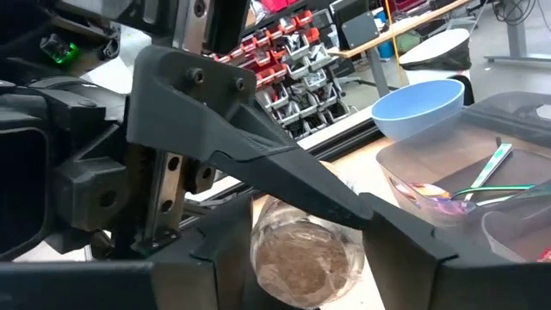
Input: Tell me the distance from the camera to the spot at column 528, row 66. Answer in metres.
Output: 2.223 m
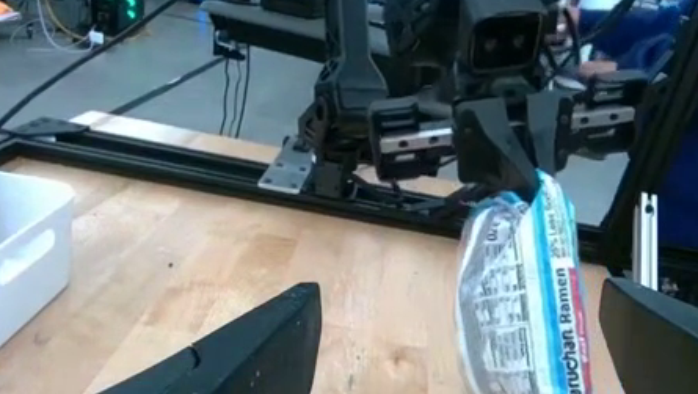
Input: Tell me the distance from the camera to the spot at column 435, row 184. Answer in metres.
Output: 0.704 m
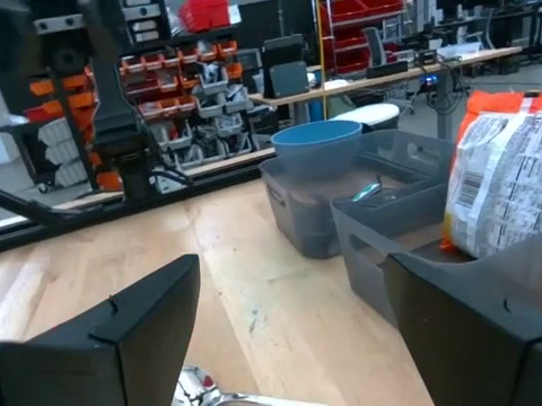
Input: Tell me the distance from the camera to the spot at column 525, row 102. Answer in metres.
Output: 0.288 m
